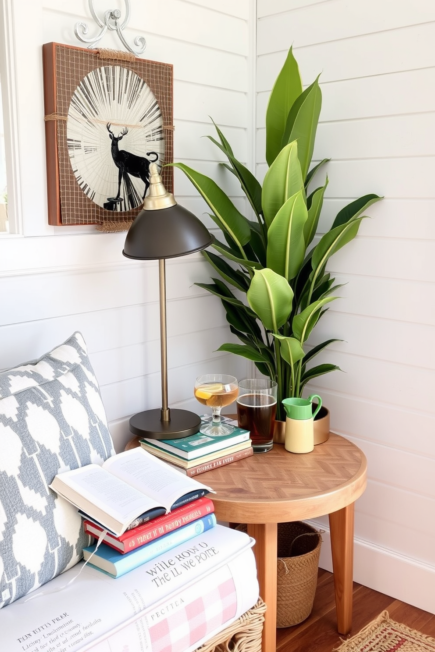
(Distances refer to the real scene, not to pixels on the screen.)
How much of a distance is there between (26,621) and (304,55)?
6.42 feet

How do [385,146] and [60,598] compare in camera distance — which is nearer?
[60,598]

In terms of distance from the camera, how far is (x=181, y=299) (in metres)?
2.26

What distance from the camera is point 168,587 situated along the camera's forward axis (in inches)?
51.2

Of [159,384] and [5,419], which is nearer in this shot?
[5,419]

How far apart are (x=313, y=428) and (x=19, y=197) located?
1118 millimetres

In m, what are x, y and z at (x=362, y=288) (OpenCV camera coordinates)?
(0.50, -0.13, 2.18)

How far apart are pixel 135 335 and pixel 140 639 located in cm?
107

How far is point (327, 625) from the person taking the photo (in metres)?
2.08

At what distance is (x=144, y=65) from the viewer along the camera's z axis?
196cm

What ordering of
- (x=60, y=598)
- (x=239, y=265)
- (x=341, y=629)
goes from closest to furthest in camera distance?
(x=60, y=598)
(x=341, y=629)
(x=239, y=265)

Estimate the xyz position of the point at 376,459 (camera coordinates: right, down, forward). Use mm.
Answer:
(565, 475, 2234)

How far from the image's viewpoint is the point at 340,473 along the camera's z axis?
1.80 m

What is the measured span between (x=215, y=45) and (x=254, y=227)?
66 cm

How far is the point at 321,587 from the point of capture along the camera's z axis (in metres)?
2.30

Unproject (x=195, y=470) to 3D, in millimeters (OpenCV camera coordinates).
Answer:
(-62, 405, 1767)

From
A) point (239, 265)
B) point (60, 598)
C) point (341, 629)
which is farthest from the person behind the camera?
point (239, 265)

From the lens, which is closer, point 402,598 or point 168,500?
point 168,500

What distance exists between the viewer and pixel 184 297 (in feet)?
7.44

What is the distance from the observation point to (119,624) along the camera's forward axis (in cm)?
120

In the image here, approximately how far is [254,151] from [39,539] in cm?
167

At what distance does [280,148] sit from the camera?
6.75 feet

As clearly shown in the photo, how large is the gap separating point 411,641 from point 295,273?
3.98 ft
